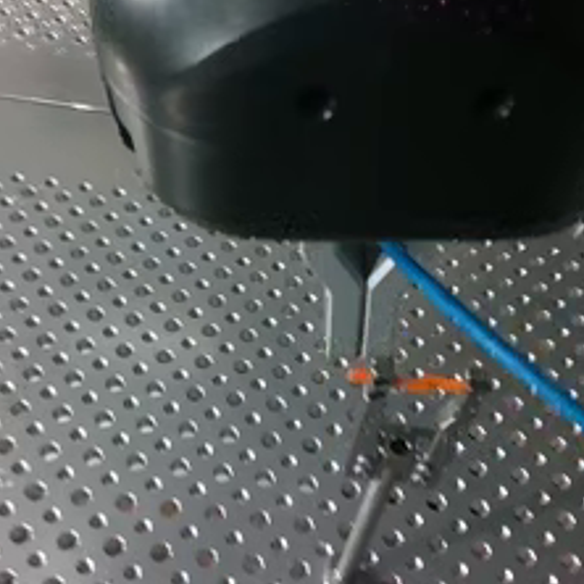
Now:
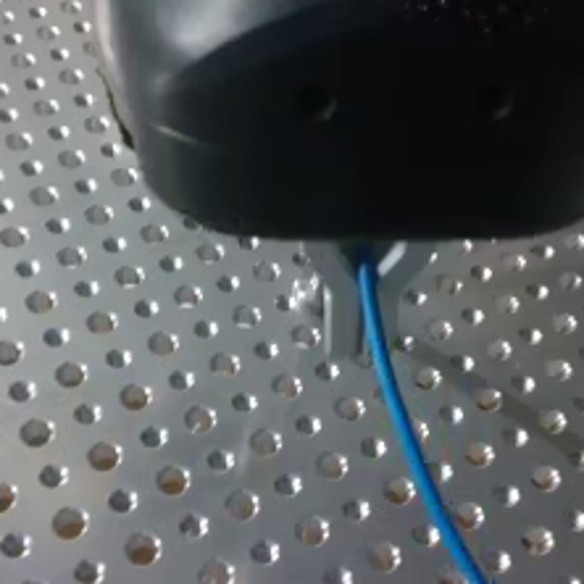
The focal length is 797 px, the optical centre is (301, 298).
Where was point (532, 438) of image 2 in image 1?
out of view
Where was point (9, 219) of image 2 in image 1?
[96, 578]
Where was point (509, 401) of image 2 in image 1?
out of view
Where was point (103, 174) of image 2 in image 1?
[156, 512]
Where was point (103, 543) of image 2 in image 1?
out of view
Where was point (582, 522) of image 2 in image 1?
out of view
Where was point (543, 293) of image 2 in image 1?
[508, 532]
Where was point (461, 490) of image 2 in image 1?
out of view
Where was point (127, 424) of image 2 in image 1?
out of view
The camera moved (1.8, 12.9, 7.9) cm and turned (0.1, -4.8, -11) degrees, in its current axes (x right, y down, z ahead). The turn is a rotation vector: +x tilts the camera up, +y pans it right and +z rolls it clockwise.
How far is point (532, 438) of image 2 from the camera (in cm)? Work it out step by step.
Same point in image 1: out of view, so can't triangulate
Estimated depth: about 24.4 cm
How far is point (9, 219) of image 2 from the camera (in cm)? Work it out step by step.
Same point in image 1: (96, 578)
Lens distortion: small
Without the rotation = (96, 578) rotated by (-0.1, 4.8, 11) degrees = (117, 537)
Parallax in y = 537 - 219 = 318 px
Pixels from centre = 537 - 298 = 239 px
Depth = (focal length * move down - pixels from centre * move ahead) / parallax = (797 * 12.9 - 239 * 7.9) / 318 = (10281.3 - 1888.1) / 318 = 8393.2 / 318 = 26.4 cm
